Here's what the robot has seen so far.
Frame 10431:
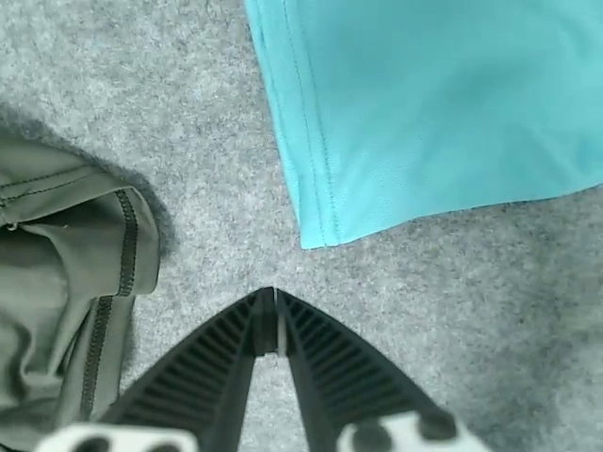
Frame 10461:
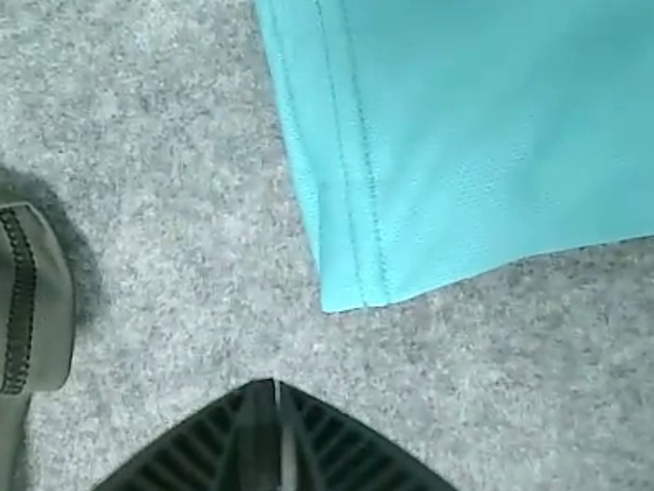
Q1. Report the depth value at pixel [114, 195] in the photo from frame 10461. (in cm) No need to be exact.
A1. 22 centimetres from the camera.

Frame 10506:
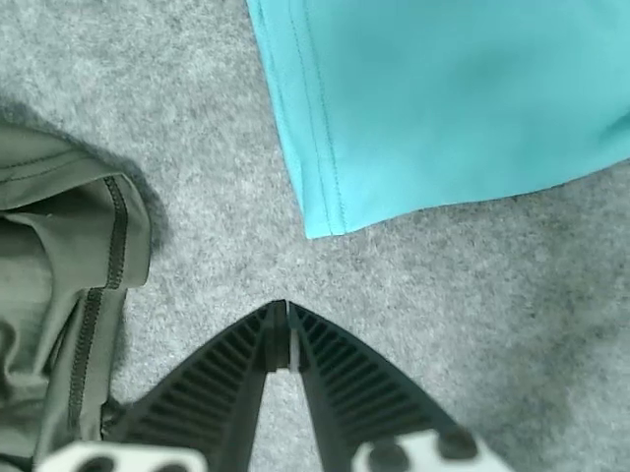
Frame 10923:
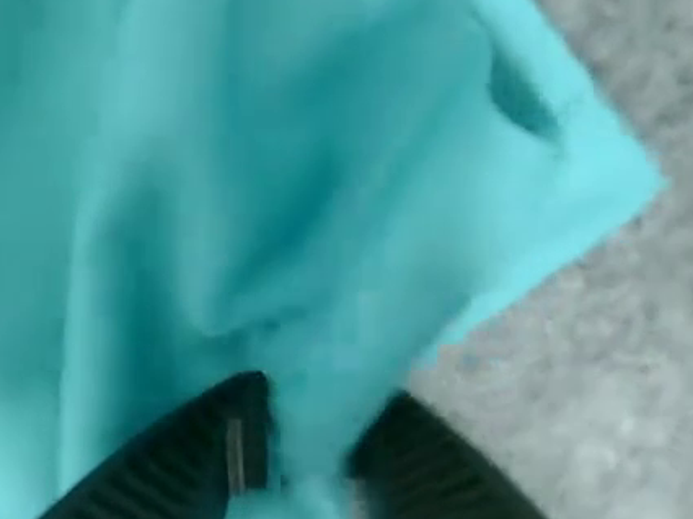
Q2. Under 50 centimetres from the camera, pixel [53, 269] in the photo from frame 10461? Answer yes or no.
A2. yes

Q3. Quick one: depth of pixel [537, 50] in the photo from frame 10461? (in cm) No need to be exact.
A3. Around 20 centimetres.

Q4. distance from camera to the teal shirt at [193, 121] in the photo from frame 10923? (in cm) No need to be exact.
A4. Estimated at 10 centimetres.

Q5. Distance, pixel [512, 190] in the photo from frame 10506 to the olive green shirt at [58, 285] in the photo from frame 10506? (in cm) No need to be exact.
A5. Approximately 21 centimetres.

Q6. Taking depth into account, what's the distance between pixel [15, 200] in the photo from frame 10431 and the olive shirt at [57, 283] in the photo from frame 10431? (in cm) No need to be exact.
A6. Estimated: 4 centimetres.

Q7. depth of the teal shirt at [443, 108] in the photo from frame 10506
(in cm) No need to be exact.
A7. About 20 centimetres.

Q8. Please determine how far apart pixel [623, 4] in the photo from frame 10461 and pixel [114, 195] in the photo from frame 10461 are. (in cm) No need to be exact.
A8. About 15 centimetres.

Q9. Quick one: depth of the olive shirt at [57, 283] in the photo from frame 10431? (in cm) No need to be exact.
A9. About 20 centimetres from the camera.

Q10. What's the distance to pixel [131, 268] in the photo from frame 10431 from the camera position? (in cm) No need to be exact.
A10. Depth: 20 centimetres.

